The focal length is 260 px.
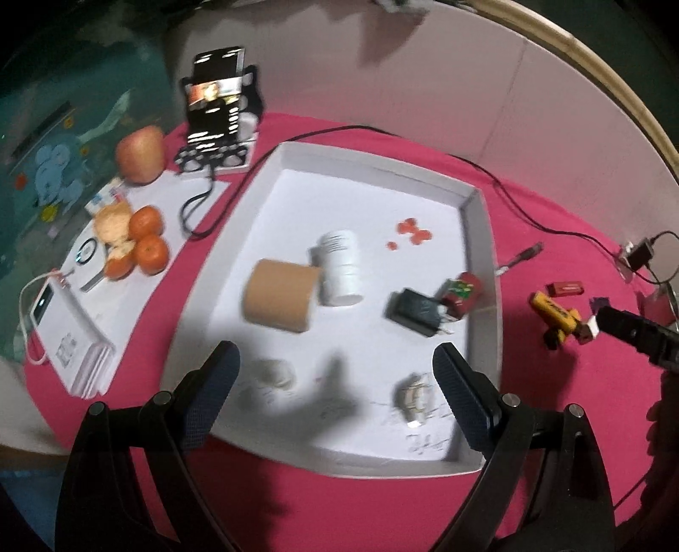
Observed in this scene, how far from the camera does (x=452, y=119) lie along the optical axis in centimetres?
32.0

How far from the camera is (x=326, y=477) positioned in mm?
165

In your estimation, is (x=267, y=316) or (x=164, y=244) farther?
(x=164, y=244)

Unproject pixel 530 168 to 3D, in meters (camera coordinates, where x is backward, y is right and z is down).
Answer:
(-0.325, 0.331, -0.186)

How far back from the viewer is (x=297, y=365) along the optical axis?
8.09 inches

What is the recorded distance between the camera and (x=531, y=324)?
235 mm

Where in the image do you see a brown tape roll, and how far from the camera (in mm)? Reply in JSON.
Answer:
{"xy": [279, 296], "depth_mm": 185}

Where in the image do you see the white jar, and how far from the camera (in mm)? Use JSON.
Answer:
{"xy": [342, 271], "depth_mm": 211}

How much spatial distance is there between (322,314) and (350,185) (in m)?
0.169

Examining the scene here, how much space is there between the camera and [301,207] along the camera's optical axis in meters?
0.286

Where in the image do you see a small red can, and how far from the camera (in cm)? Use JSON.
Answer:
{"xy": [460, 292], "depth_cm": 21.8}

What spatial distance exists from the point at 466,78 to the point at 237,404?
0.473 metres

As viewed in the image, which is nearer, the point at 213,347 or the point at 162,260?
the point at 213,347

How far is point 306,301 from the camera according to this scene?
18.5cm

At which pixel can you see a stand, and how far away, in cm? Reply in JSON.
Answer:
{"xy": [252, 97], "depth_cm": 29.5}

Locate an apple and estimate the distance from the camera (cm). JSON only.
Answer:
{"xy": [142, 152], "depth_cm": 25.2}

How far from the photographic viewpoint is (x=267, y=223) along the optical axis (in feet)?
0.895

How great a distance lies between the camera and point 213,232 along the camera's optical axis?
0.265 meters

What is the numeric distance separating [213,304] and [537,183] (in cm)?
52.0

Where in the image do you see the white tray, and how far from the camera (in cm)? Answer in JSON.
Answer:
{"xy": [481, 237], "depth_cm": 25.6}

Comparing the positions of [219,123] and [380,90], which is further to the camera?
[380,90]

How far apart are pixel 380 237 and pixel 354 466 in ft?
0.712

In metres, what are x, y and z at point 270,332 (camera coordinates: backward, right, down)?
(-0.217, -0.056, 0.047)
